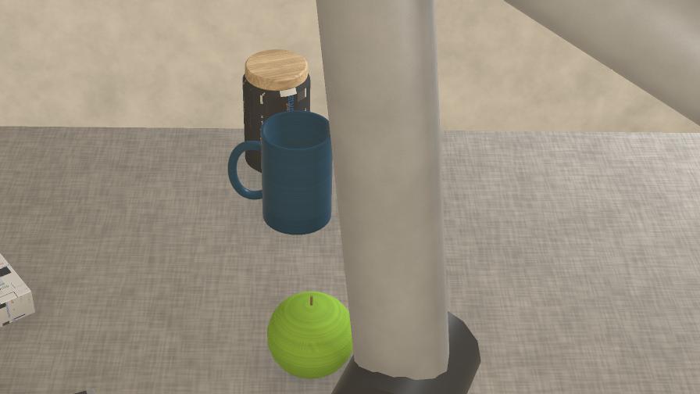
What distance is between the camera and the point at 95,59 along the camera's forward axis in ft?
4.931

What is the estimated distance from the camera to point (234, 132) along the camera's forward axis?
54.33 inches

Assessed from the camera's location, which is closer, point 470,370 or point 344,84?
point 344,84

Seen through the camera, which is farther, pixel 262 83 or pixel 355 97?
pixel 262 83

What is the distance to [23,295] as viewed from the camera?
1091 mm

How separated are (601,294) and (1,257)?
61.6 cm

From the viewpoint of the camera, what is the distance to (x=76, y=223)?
1.227 m

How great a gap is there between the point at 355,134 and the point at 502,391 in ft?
1.373

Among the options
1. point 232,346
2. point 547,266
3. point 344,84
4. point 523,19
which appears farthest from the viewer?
point 523,19

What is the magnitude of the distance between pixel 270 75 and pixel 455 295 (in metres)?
0.319

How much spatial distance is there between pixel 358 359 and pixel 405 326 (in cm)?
6.3

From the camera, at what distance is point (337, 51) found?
0.690 metres

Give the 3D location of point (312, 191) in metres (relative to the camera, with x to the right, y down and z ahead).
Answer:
(-0.040, -0.006, 1.191)

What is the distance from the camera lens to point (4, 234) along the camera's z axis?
1.209 metres

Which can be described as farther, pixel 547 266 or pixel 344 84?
pixel 547 266

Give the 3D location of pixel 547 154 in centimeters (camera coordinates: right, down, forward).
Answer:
(24.0, -5.2, 136.1)

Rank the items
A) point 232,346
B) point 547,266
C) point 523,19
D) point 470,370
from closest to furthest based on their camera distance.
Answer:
point 470,370, point 232,346, point 547,266, point 523,19

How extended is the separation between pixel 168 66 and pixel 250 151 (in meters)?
0.280

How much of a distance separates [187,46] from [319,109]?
20.1cm

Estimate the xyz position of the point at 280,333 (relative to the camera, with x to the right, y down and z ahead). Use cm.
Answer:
(-6.3, 12.4, 101.3)

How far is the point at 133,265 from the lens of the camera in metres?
1.173

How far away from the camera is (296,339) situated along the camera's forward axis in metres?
1.004

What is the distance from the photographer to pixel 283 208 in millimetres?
1202
